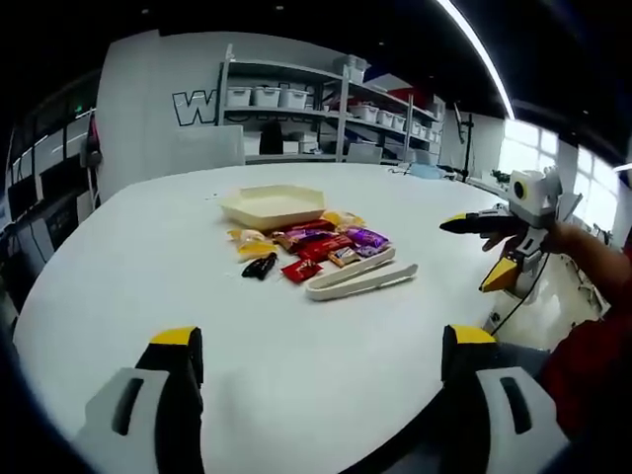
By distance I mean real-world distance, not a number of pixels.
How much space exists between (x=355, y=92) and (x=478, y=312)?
10.665 feet

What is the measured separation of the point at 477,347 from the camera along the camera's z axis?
0.211 feet

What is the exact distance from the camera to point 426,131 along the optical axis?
3.331 m

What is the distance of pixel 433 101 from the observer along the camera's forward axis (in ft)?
11.559

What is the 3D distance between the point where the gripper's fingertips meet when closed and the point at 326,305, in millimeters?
77

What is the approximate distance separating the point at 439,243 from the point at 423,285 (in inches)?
6.08

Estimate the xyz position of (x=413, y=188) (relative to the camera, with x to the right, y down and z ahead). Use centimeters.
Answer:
(39.3, -21.2, 80.8)

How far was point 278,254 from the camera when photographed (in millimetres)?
276

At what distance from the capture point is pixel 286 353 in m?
0.146

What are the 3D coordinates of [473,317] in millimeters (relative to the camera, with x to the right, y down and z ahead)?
(174, 90, 178)

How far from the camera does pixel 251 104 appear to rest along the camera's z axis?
6.083 feet

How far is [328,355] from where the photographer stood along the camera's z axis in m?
0.147

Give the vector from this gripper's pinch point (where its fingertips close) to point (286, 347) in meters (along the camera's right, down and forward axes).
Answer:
(-0.025, 0.038, 0.027)

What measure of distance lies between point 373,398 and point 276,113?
2532 millimetres

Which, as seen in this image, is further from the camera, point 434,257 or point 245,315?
point 434,257

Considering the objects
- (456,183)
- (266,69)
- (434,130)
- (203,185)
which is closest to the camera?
(203,185)

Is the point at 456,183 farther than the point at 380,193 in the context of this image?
Yes

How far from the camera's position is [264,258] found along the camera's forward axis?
0.812 feet

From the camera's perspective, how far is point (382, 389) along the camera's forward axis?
0.118 m

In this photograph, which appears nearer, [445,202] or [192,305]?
[192,305]

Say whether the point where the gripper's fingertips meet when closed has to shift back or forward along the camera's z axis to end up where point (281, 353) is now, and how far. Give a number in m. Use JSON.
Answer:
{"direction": "forward", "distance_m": 0.021}

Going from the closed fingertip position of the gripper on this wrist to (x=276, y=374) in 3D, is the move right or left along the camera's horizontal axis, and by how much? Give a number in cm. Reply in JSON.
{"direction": "left", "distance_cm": 2.9}

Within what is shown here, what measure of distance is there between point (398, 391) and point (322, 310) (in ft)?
0.344

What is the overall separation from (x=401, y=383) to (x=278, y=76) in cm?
292.5

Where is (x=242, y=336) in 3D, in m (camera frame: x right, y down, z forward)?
(-0.066, 0.083, 0.155)

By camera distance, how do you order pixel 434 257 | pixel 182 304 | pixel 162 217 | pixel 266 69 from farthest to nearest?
pixel 266 69 → pixel 162 217 → pixel 434 257 → pixel 182 304

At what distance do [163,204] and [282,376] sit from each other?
0.539m
